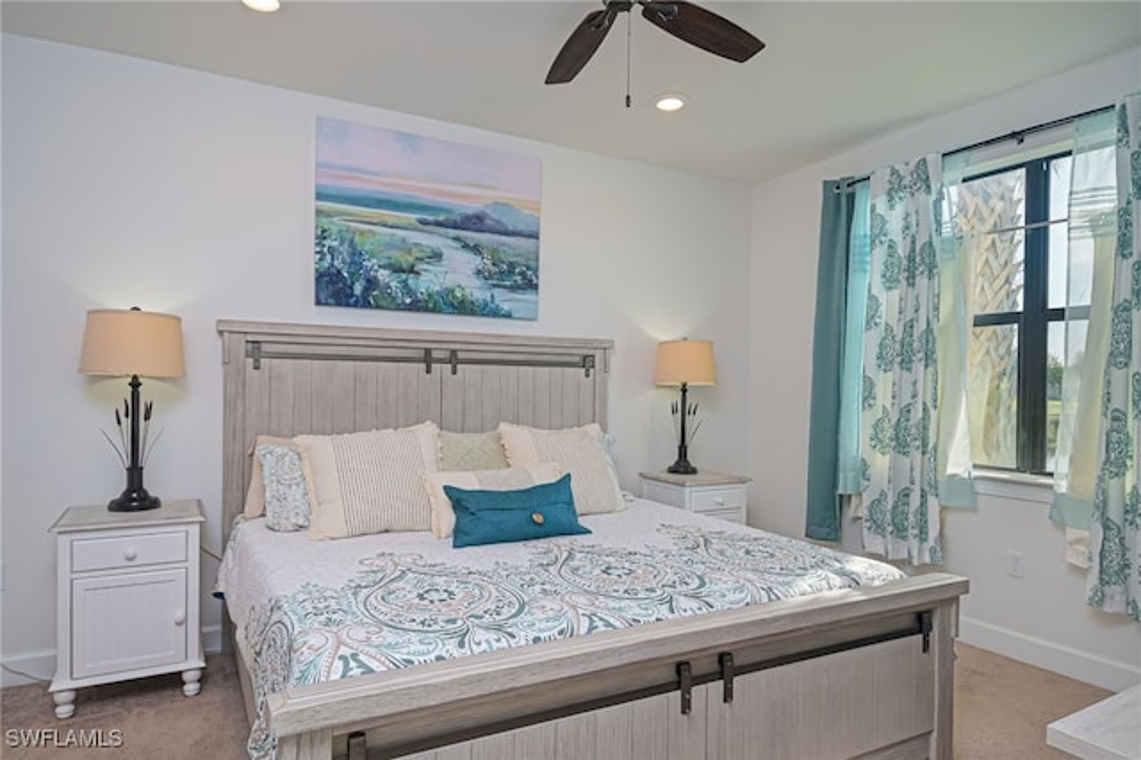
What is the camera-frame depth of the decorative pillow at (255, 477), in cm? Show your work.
Edge pixels: (278, 436), (245, 517)
Actual size across the view ≈ 38.3 cm
Size in the image = √((278 − 245)² + (517 − 436)²) = 87 px
Focal length ≈ 680 px
Depth = focal length × actual size ÷ size in the image = 680 × 38.3 ÷ 87 = 299.4 cm
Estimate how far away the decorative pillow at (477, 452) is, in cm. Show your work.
Edge pixels: (439, 450), (503, 450)
Actual size across the view ≈ 30.3 cm
Size in the image = 503 − 439 = 64 px
Depth = focal length × actual size ÷ size in the image = 680 × 30.3 ÷ 64 = 321.9 cm
